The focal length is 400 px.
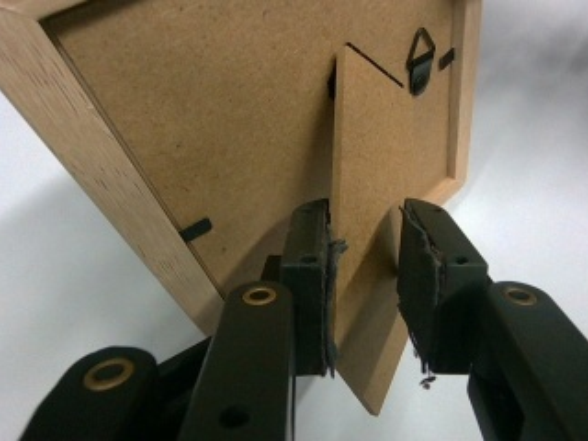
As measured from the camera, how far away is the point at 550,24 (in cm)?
23.0

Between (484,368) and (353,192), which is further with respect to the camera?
(353,192)

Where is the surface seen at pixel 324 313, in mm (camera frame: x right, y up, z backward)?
(6, -17, -73)

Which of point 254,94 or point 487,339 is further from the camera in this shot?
point 254,94

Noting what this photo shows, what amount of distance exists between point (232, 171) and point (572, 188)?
0.574 feet

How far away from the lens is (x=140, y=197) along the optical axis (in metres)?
0.078

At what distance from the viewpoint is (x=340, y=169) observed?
0.085m

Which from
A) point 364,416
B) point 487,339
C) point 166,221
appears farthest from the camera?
point 364,416

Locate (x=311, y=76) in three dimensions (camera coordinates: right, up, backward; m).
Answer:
(0.004, 0.034, -0.094)

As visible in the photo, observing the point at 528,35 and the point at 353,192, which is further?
the point at 528,35

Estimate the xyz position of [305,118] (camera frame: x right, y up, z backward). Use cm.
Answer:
(0.3, 2.5, -9.7)

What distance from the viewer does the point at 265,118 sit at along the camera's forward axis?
0.294 ft

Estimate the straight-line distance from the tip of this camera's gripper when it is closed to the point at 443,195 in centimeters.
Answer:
7.6

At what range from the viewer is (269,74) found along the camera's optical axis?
0.282ft

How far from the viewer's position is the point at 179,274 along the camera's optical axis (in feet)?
0.297

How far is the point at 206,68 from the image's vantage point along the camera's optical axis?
0.077 metres

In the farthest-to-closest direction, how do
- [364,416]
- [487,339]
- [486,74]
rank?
[486,74] → [364,416] → [487,339]

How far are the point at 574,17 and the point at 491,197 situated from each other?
0.510 ft

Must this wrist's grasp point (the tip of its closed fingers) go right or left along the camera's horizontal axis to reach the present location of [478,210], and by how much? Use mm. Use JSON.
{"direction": "right", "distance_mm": 64}

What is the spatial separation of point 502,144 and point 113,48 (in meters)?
0.182

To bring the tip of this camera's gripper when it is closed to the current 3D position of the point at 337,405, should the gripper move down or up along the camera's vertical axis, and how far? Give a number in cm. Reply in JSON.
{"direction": "down", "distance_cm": 5.8}

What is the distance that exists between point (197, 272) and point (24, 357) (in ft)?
0.305

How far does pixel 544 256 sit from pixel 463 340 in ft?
0.412

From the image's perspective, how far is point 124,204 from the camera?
7.8 cm

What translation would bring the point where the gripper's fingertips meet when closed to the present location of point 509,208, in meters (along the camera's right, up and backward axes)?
(0.080, 0.013, -0.063)

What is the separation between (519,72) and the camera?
21.1cm
